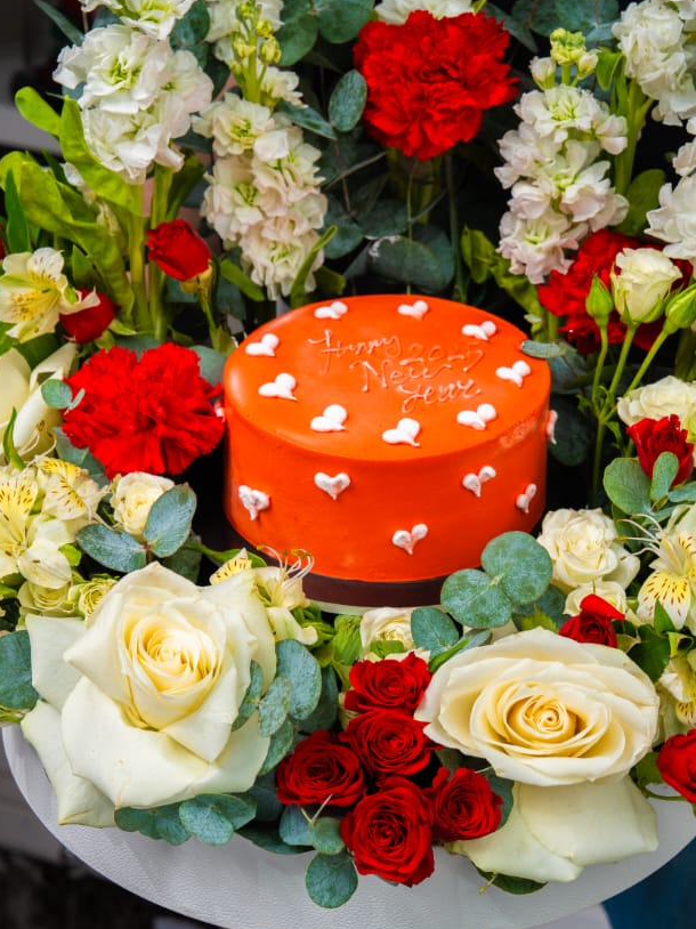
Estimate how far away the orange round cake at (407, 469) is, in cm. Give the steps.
Edges: (226, 449), (547, 449)
Physical span ≈ 15.0 cm
Apparent span = 547 - 226 = 321 px
Focal length ≈ 1610 px
Depth = focal length * physical span / apparent span = 1610 * 15.0 / 321 = 75.2 cm
